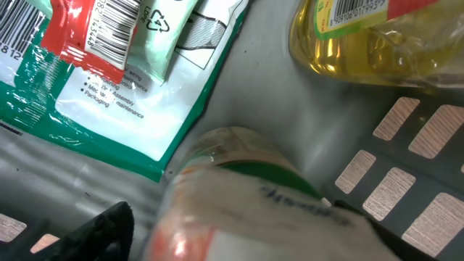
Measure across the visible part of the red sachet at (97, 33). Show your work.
Actual span: about 3.1 cm
Edges: (49, 23), (130, 41)
Span in pixels = sqrt((130 - 49)^2 + (41 - 23)^2) = 83 px
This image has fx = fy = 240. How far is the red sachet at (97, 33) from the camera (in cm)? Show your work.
Distance from the camera = focal length * actual span / span in pixels = 240 * 3.1 / 83 = 9.0 cm
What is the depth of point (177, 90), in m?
0.12
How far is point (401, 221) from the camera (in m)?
0.10
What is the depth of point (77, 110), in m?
0.12
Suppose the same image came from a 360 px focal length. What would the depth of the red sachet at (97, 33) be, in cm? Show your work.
Distance from the camera = focal length * actual span / span in pixels = 360 * 3.1 / 83 = 13.4 cm
